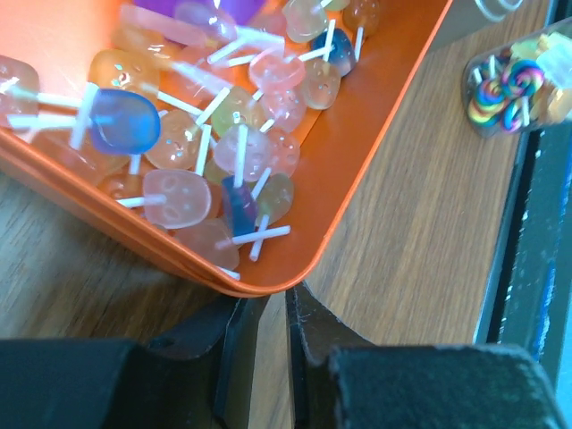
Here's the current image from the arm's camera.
The depth of the surface at column 278, row 164 is 14.2 centimetres.
Seen from the camera, the surface at column 421, row 267 lies at a depth of 22.1 centimetres.
The distance separating the surface at column 169, row 284 and the surface at column 230, row 315 is roughly 5.1 centimetres.
In this image, the depth of the surface at column 230, row 315 is roughly 9.1 centimetres.
From the viewpoint of this photo, the surface at column 558, row 333 is 32.2 centimetres away.
Of the surface at column 239, row 351 and the surface at column 169, row 284, the one nearer the lens is the surface at column 239, row 351.
The segment joining the surface at column 110, row 206 and the surface at column 558, row 333 has a length of 39.6 centimetres.
